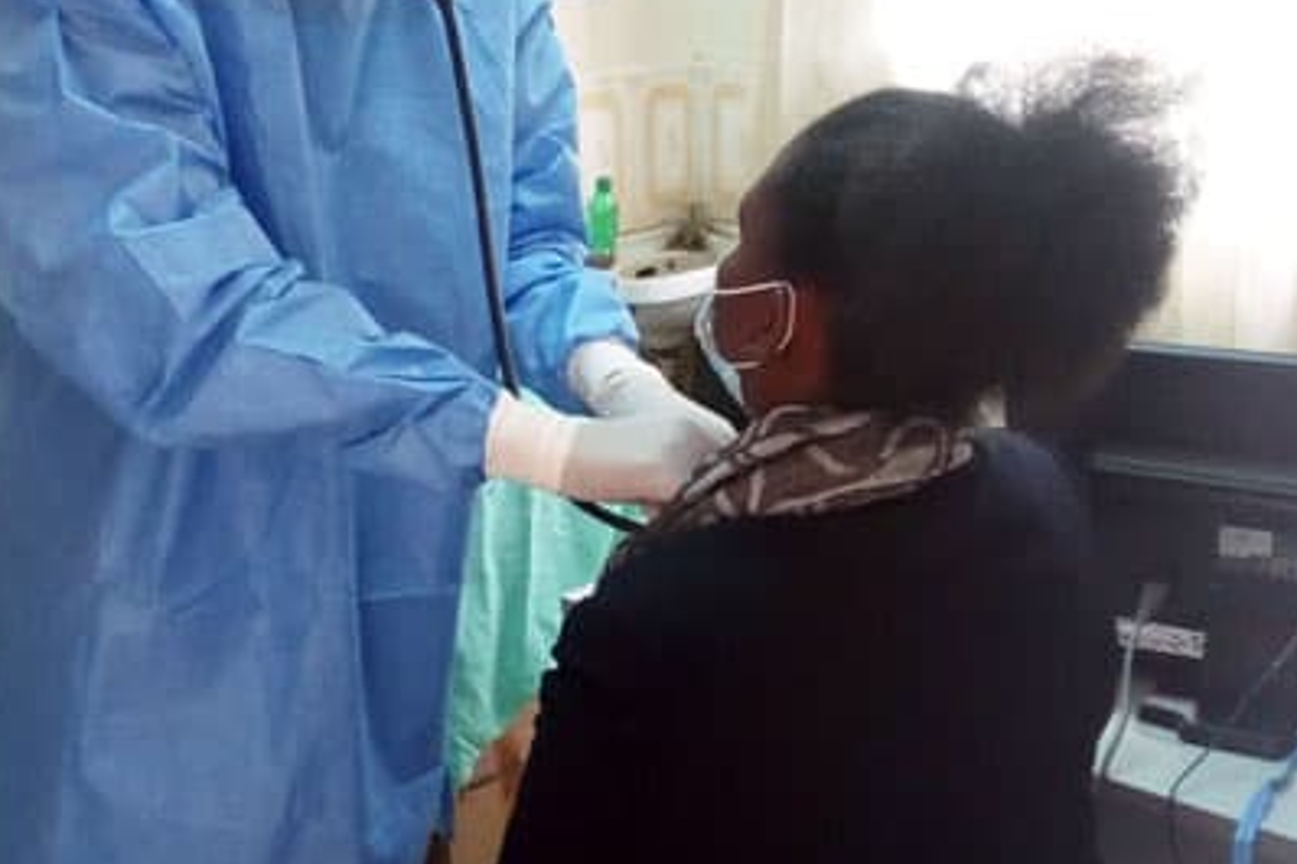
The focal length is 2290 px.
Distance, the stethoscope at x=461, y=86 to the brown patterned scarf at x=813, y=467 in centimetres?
Somewhere around 47 centimetres.
